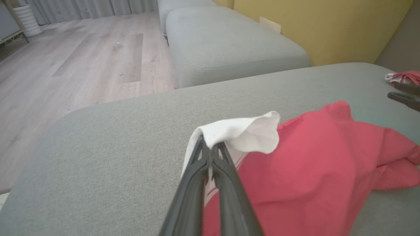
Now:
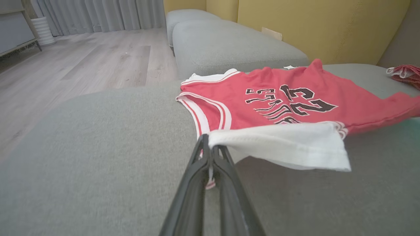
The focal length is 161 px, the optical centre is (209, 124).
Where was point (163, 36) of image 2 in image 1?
[155, 22]
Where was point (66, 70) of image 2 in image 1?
[57, 65]
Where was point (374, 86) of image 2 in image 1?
[373, 97]
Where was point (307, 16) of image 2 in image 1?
[308, 8]
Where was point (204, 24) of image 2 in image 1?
[199, 14]
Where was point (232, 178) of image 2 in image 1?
on the gripper
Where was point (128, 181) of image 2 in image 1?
[135, 220]
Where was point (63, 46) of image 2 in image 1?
[51, 36]
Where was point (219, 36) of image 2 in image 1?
[215, 30]
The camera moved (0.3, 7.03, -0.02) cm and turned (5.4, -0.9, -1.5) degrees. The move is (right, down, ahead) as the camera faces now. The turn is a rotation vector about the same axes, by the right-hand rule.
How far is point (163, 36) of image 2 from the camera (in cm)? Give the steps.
Same point in image 1: (155, 22)
Lens distortion: small
Without the rotation = (155, 22) rotated by (-5.4, 0.9, 1.5) degrees = (163, 41)
Parallax in y = 41 - 36 = 5 px, too small to triangulate
Estimated depth ≈ 252.8 cm
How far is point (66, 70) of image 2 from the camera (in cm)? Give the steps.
Same point in image 1: (57, 65)
Lens distortion: too large to triangulate
Estimated depth ≈ 146.8 cm
